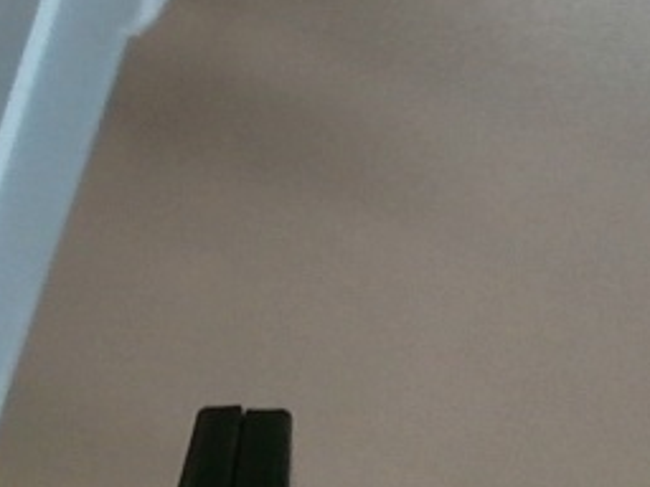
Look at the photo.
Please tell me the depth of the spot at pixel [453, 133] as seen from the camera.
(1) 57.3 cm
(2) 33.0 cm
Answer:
2
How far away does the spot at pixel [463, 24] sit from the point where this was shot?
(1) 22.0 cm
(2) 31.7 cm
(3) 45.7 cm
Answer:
2
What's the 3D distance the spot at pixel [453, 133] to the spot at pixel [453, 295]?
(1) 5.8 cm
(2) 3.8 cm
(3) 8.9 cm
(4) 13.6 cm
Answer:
1
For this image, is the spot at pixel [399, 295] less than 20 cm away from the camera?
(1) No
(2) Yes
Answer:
1
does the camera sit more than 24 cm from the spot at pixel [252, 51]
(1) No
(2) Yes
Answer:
2
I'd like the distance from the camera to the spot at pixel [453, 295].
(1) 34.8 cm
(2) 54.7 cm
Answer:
1
